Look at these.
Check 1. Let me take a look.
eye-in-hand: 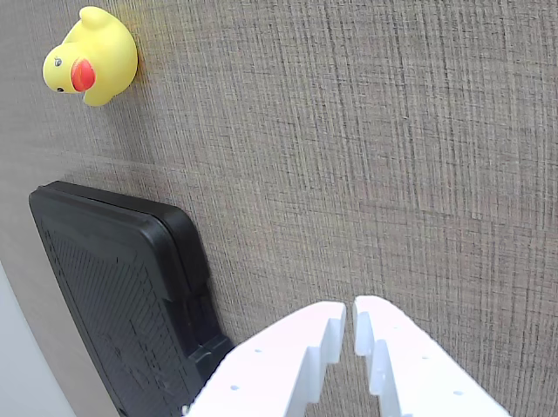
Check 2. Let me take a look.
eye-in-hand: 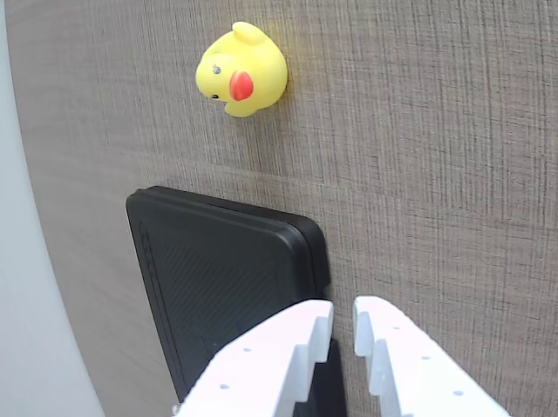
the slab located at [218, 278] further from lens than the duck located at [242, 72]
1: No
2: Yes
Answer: 2
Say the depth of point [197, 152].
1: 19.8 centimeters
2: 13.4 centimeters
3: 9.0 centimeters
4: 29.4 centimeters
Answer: 1
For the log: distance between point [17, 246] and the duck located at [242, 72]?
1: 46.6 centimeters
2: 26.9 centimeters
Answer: 2
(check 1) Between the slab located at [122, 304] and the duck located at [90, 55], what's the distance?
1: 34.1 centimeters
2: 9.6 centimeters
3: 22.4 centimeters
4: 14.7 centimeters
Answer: 2
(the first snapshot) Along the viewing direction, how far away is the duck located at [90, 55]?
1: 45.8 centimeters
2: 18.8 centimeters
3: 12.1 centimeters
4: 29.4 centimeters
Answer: 3
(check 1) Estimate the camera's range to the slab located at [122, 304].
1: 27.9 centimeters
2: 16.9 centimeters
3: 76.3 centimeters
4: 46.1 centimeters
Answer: 2
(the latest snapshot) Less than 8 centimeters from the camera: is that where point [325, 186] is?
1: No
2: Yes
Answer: 1
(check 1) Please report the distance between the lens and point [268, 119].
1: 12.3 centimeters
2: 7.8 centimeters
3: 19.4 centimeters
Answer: 1
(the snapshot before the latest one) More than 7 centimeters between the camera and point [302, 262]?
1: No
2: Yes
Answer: 2
